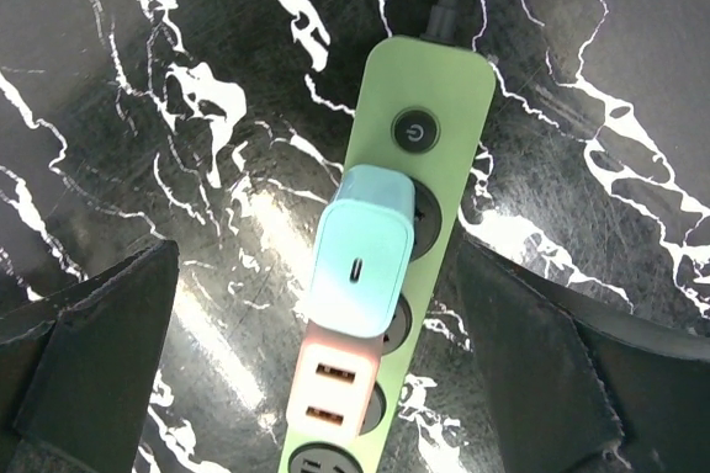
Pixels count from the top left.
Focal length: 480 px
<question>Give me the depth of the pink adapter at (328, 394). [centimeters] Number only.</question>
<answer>15.6</answer>
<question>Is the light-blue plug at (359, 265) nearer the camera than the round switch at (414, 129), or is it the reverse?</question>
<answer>light-blue plug</answer>
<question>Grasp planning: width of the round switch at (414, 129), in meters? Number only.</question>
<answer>0.016</answer>
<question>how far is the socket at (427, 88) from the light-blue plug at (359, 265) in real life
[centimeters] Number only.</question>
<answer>6.9</answer>
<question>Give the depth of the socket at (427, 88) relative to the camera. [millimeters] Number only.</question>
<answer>169</answer>
